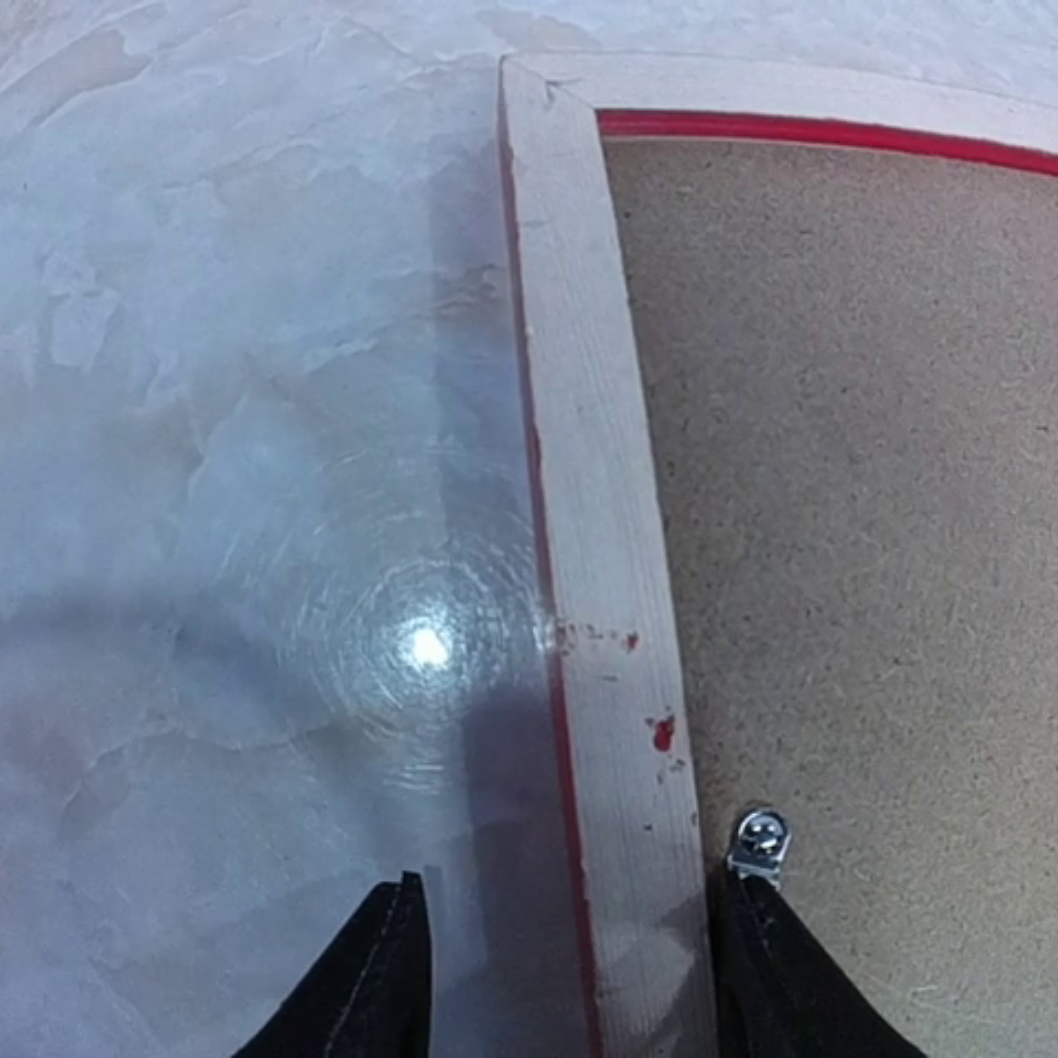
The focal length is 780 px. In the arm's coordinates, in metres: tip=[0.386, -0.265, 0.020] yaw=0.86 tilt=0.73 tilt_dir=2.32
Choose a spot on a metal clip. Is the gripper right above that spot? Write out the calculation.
Metal clip: at (757, 840)
Spot straight below the gripper: (569, 915)
Gap right in the picture ≈ 0.027 m
Gap up in the picture ≈ 0.009 m
Picture right, in the arm's axes = (cos(yaw), sin(yaw)) = (cos(0.86), sin(0.86)) = (0.652, 0.758)
Picture up, in the arm's axes = (-sin(yaw), cos(yaw)) = (-0.758, 0.652)
Move = gap right × picture right + gap up × picture up = 0.027 × (0.652, 0.758) + 0.009 × (-0.758, 0.652) = (0.011, 0.026) m
New position = tip + move = (0.386, -0.265) + (0.011, 0.026) = (0.397, -0.239) m
Length of the move = √(0.011² + 0.026²) = 0.028 m
Lined up (within 0.02 m)? 0.028 ≥ 0.02, so no
